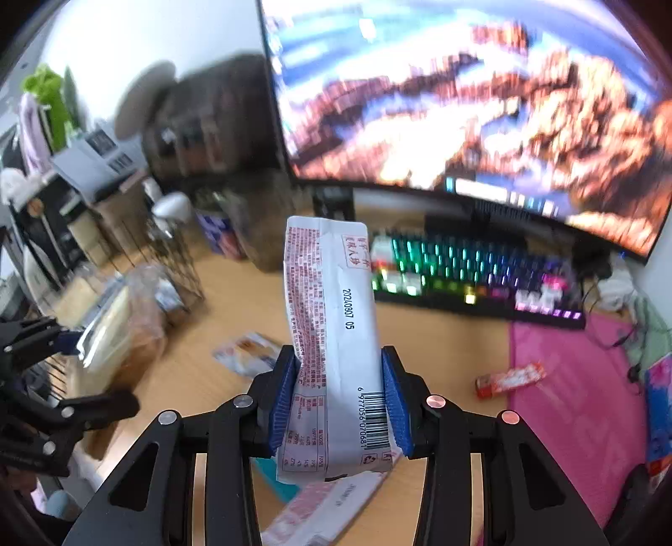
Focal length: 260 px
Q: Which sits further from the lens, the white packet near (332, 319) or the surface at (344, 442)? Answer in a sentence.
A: I think the white packet near (332, 319).
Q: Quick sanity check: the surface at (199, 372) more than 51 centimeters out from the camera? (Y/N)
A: N.
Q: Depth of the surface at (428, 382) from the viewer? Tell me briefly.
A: Maybe 22.2 centimeters.
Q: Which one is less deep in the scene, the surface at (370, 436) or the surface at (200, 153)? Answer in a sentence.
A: The surface at (370, 436) is in front.
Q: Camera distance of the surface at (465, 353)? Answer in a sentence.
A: I'd say 23.8 centimeters.
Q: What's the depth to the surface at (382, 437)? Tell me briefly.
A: Depth: 9.2 centimeters.
